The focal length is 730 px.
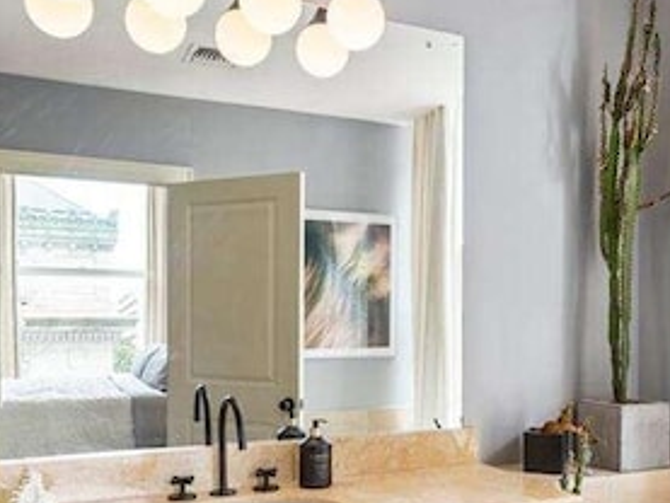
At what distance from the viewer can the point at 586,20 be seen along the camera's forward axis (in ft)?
8.42

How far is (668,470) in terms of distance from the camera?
226 centimetres

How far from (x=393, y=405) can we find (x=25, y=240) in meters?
1.10

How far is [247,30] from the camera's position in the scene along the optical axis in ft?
6.86

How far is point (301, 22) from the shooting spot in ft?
7.25

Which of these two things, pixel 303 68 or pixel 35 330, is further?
pixel 303 68

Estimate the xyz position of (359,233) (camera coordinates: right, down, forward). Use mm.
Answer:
(81, -49, 2229)

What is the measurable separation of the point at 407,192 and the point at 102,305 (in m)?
0.95

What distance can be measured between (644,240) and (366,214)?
3.49ft

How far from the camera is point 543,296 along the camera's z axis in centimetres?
242

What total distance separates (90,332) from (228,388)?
38 cm

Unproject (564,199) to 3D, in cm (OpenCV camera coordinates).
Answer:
(79, -17, 247)

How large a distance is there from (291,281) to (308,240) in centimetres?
13

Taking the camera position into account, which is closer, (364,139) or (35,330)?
(35,330)

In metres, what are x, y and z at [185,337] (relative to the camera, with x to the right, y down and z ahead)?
(-0.39, 0.23, 1.97)

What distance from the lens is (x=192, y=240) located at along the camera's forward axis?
6.59 ft

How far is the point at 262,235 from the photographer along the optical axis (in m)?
2.11

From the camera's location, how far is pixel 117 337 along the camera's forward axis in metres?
1.91

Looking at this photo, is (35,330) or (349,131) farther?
(349,131)

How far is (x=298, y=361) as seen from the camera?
2.11 m

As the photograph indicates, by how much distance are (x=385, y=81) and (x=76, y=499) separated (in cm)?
145
